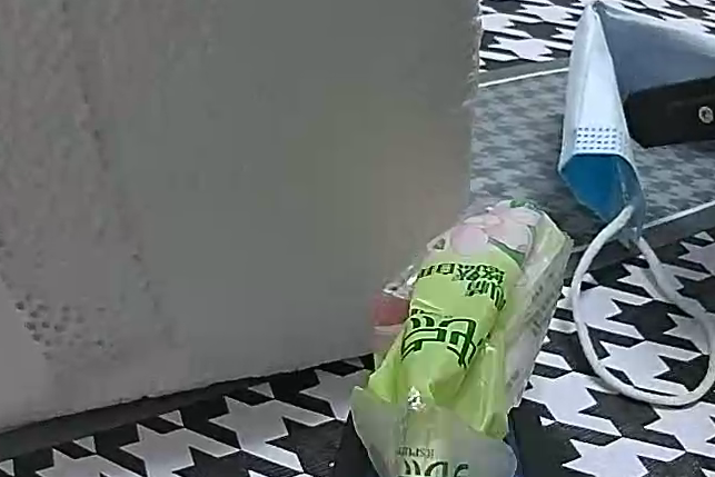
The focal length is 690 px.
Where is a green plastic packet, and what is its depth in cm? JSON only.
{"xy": [432, 414], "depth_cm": 9.3}
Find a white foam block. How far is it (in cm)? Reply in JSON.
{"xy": [55, 28], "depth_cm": 9.3}
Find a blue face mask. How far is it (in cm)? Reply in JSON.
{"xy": [623, 52], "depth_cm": 23.1}
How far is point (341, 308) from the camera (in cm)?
15.6
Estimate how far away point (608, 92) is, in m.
0.20
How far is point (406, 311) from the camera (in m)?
0.11
